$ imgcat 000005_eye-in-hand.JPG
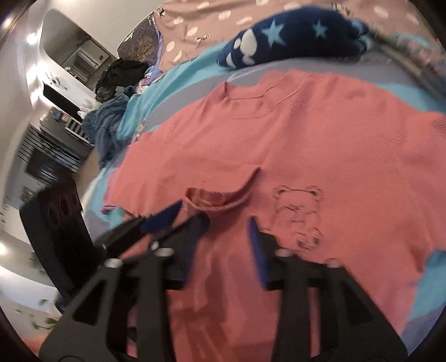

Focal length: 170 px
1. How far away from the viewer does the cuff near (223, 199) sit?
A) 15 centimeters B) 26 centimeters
A
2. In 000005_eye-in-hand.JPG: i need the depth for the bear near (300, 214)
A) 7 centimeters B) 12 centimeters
B
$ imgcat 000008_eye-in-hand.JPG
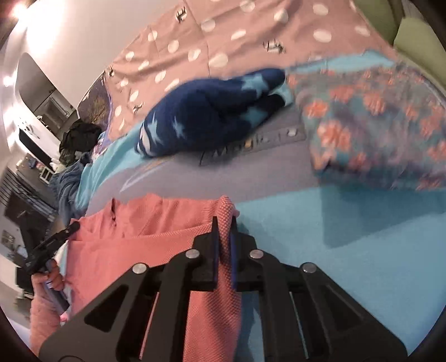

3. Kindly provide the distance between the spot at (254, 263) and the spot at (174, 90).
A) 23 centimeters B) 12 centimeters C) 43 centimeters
A
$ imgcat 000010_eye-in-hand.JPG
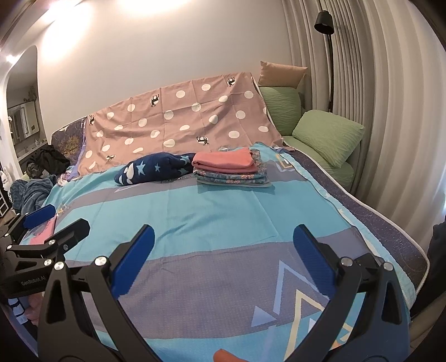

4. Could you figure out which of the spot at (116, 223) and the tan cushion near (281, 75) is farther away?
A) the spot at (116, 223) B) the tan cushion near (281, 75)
B
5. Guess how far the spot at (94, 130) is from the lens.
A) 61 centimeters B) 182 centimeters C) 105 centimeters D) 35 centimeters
C
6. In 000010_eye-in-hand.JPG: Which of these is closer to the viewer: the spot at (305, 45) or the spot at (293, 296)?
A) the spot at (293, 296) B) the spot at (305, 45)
A
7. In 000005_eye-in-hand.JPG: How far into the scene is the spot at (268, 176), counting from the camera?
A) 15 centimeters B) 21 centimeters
A
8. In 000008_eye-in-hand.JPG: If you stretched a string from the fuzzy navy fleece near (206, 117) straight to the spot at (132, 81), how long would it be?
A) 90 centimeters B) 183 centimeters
A
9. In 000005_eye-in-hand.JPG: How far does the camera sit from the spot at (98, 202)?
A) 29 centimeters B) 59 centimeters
B
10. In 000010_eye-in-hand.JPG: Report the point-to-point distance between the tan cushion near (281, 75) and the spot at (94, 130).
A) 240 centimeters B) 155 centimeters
B
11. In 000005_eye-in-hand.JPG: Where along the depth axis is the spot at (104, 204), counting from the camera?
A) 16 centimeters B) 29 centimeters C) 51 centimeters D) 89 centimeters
C
